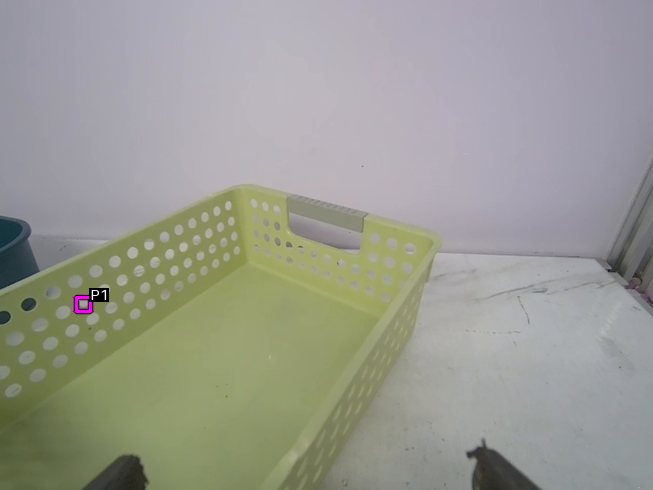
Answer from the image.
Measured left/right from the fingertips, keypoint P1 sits 15.9 cm left.
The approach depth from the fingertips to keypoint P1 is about 15.8 cm.
